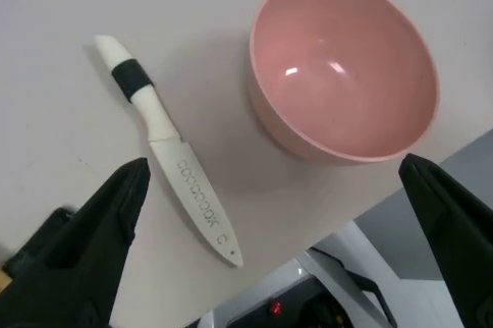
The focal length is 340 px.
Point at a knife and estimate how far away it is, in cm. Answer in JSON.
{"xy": [173, 153], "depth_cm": 26.5}
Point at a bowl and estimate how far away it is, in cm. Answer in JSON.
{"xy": [342, 75], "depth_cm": 30.7}
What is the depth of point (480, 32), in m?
0.409
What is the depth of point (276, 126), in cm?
23.6
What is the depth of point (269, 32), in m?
0.272
